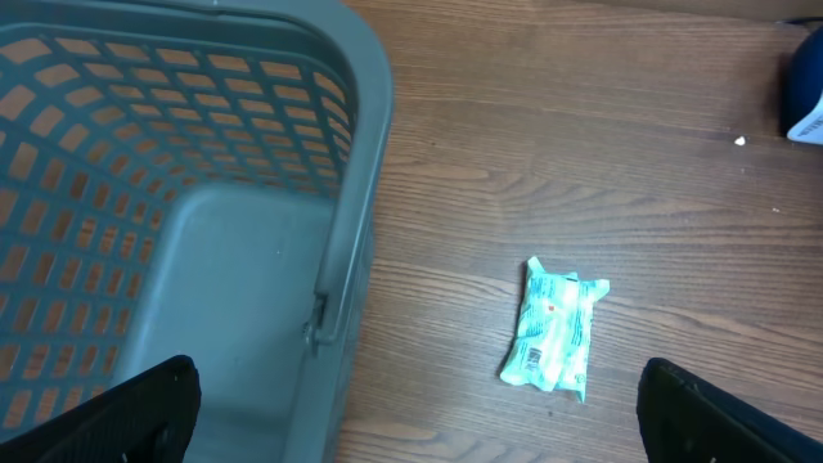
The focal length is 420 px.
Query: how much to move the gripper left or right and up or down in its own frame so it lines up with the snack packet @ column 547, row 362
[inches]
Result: 5.0 in to the right / 8.5 in down.
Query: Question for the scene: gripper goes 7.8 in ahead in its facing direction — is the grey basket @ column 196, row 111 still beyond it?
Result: Yep.
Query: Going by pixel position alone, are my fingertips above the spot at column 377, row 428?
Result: Yep.
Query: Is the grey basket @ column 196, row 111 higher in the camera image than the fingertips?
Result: Yep.
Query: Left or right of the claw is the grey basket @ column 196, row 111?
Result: Left.
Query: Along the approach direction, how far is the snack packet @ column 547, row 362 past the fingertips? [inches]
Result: Approx. 9.3 in.
